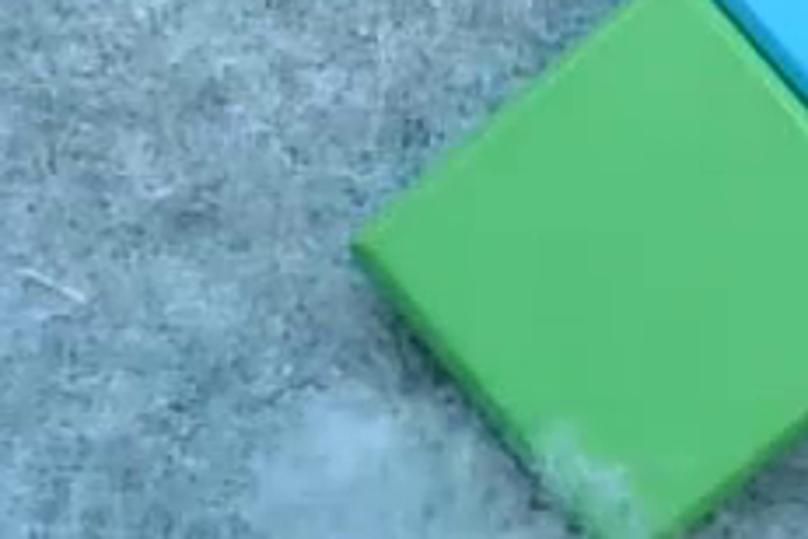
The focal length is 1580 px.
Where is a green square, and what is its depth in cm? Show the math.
Pixel: (652, 264)
Endpoints: (513, 102), (796, 435)
Size in the image = sqrt((796 - 513)^2 + (435 - 102)^2) = 437 px
True size: about 3.4 cm
Depth = focal length * true size / size in the image = 1580 * 3.4 / 437 = 12.3 cm
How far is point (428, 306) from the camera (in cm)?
12.2
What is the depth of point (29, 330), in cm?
13.4
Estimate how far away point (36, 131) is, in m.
0.14
